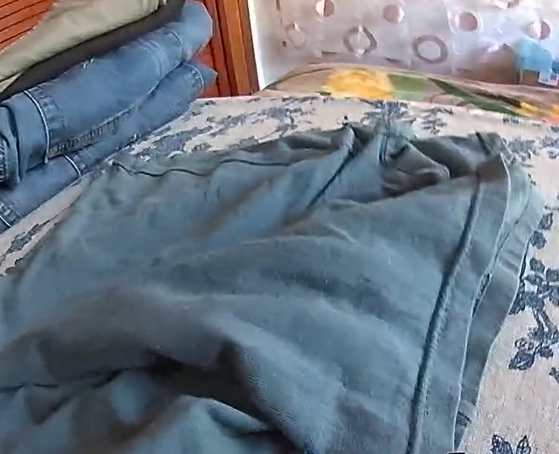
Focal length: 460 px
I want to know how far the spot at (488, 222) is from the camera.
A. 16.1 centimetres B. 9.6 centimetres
A
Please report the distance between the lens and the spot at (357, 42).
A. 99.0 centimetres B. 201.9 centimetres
B
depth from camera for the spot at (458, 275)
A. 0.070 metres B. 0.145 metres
B
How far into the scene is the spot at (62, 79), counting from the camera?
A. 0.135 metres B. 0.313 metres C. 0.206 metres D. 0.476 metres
B
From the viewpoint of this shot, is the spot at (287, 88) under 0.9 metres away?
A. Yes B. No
B
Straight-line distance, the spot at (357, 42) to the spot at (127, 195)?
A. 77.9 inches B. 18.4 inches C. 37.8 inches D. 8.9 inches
A
